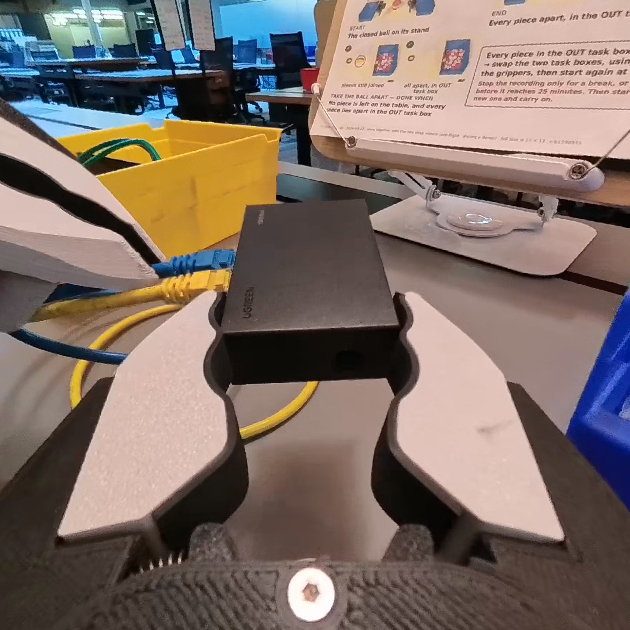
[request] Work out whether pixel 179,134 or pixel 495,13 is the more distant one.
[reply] pixel 179,134
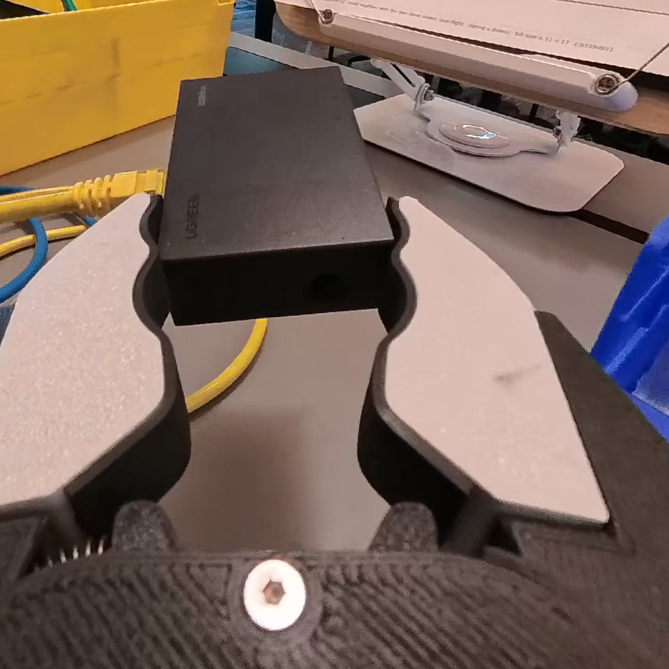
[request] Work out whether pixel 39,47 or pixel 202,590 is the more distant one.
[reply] pixel 39,47
